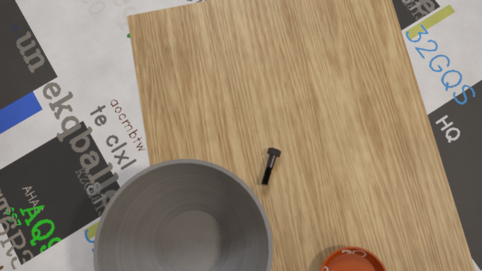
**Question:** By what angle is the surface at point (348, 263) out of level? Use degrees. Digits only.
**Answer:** 0

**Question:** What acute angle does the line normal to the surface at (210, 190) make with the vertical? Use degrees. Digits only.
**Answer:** 55

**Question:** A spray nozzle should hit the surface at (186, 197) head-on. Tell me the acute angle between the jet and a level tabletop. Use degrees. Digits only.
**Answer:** 39

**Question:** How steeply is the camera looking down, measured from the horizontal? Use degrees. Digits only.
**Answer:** 79

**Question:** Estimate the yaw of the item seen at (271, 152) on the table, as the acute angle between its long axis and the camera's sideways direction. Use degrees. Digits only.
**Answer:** 72

